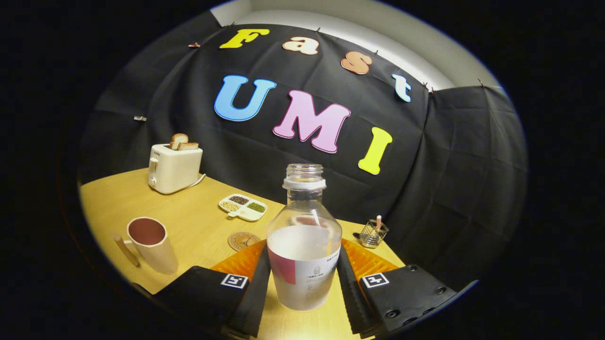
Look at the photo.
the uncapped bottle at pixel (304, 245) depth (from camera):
0.094 m
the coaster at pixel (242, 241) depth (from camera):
0.309 m
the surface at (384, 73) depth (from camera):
0.718 m
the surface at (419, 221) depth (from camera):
0.701 m
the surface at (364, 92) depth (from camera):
0.733 m
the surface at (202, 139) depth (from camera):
0.686 m
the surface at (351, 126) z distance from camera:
0.764 m
